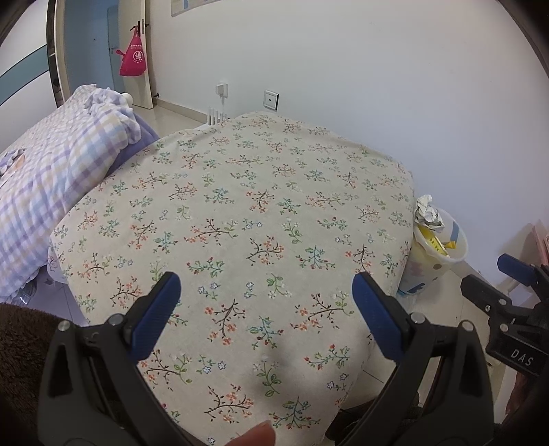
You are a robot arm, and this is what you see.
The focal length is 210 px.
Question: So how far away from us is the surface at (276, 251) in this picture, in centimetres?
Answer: 30.2 centimetres

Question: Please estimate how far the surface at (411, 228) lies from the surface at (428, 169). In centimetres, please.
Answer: 40.8 centimetres

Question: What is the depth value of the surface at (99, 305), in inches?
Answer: 8.5 inches

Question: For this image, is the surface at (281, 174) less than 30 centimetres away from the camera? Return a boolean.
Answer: False

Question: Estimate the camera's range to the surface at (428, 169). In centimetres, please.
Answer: 57.4 centimetres

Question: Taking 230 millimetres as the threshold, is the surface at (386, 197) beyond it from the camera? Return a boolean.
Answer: True

